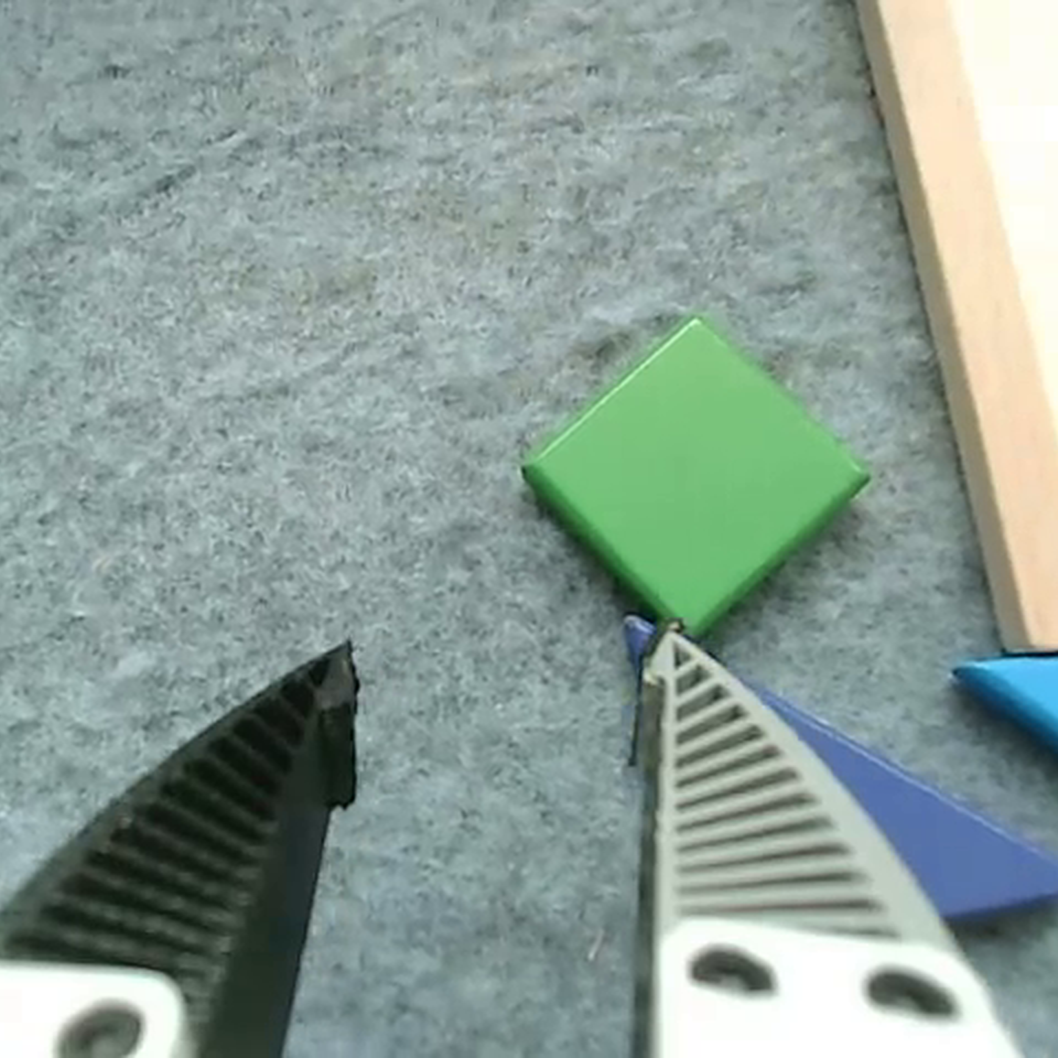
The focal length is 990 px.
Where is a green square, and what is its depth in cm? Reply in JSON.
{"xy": [697, 474], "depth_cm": 14.1}
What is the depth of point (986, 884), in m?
0.125
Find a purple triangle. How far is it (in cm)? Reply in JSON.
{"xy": [975, 869], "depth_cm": 12.5}
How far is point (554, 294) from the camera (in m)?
0.161
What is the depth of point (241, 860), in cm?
9.1
